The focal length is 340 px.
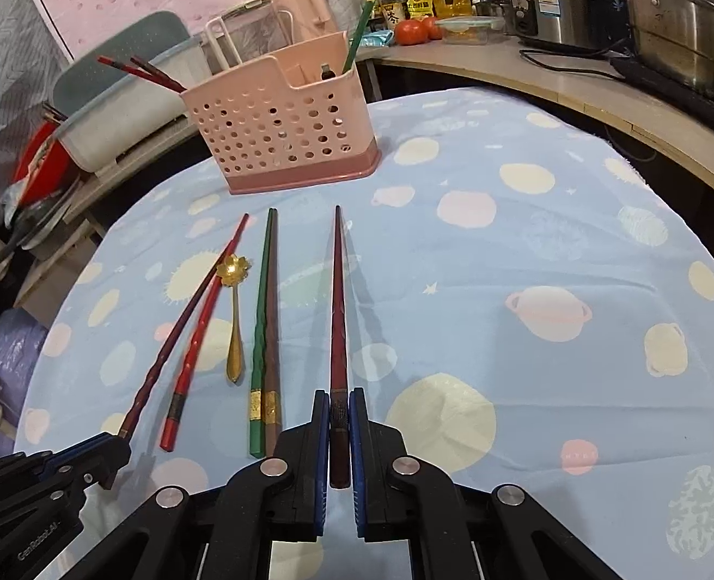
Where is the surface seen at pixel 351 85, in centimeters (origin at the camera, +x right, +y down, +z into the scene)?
(-0.3, -18.8, 27.0)

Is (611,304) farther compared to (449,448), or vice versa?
(611,304)

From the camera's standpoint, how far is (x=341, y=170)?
1.069 feet

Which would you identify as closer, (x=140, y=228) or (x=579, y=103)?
(x=579, y=103)

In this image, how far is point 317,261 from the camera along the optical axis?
0.816ft

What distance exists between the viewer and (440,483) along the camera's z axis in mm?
63

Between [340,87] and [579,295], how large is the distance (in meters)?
0.250

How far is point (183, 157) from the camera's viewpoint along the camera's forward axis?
0.624 meters

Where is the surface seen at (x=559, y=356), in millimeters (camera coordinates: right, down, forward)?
(107, 33, 152)

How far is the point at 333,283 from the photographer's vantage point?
0.216 metres

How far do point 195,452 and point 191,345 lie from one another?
0.265ft

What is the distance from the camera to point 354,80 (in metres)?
0.273

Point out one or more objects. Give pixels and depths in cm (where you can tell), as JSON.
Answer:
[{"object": "pink caddy", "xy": [284, 127], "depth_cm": 29.7}, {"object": "bench", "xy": [529, 225], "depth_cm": 22.3}, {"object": "green chopstick", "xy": [363, 23]}]

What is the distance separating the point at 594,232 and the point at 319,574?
0.894 feet

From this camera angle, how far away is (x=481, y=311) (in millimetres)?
185

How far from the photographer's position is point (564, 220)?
217 millimetres

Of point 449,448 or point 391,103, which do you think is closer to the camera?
point 449,448

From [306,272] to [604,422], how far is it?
0.697ft
